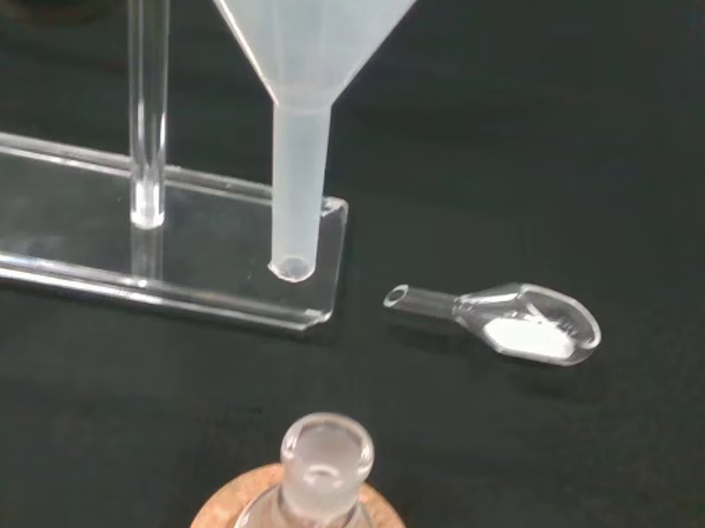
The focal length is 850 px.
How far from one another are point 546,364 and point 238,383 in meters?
0.152

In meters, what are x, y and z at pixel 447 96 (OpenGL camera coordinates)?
(0.067, 0.118, -0.599)

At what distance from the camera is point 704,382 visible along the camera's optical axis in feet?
1.399

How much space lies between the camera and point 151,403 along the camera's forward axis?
357 millimetres

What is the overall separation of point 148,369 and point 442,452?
0.132 m

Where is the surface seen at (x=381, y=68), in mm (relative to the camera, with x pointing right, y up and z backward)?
(20, 139, -610)

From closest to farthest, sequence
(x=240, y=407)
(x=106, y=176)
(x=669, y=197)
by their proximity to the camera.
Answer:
(x=240, y=407)
(x=106, y=176)
(x=669, y=197)

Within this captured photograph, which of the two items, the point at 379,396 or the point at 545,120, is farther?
the point at 545,120

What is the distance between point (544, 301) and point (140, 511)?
0.211 m

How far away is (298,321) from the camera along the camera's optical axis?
0.406 m

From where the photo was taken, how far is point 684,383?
423 millimetres

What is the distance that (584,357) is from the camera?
41.4 centimetres

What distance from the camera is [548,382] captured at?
0.407 meters

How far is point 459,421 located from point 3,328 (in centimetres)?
20.3

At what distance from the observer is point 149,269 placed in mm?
410

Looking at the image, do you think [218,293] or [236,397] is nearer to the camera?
[236,397]

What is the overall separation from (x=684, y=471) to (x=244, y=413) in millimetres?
198

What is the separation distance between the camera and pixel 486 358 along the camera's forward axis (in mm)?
412

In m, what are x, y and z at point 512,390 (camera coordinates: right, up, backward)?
(0.075, -0.060, -0.398)

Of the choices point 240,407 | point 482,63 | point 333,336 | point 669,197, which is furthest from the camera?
point 482,63

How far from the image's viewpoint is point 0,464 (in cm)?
32.4

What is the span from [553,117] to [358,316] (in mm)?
268

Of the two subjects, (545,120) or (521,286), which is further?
(545,120)
